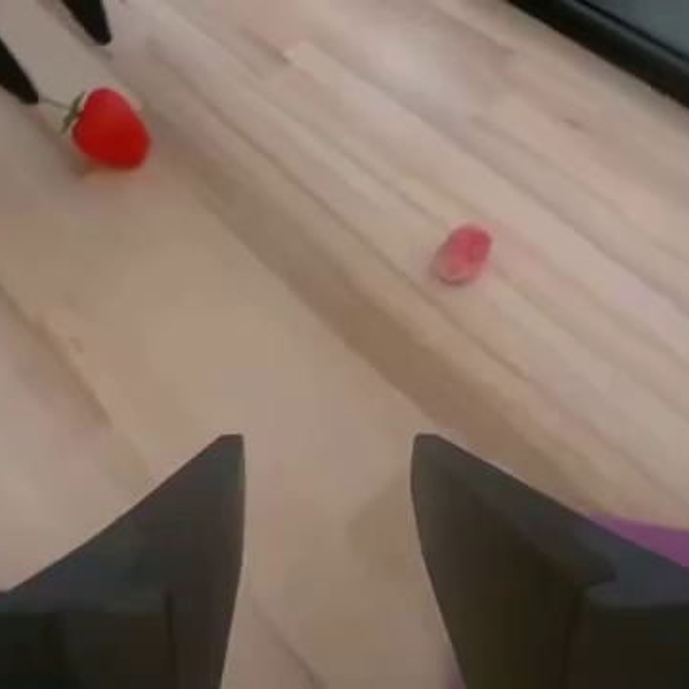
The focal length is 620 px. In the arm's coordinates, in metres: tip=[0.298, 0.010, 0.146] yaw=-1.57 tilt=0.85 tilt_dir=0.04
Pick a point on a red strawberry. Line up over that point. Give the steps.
Red strawberry: at (460, 261)
Where the gripper would land: (322, 582)
Offset right in the image ≈ 0.074 m
Offset up in the image ≈ 0.154 m
Image right, in the arm's axes = (cos(yaw), sin(yaw)) = (cos(-1.57), sin(-1.57)) = (0.001, -1.000)
Image up, in the arm's axes = (-sin(yaw), cos(yaw)) = (1.000, 0.001)
Move = offset right · image right + offset up · image up = 0.074 · (0.001, -1.000) + 0.154 · (1.000, 0.001) = (0.154, -0.074) m
Goal = tip + move = (0.298, 0.010) + (0.154, -0.074) = (0.452, -0.064) m
Distance to move = √(0.154² + (-0.074)²) = 0.171 m
Lined up already (within 0.02 m)? 0.171 ≥ 0.02, so no
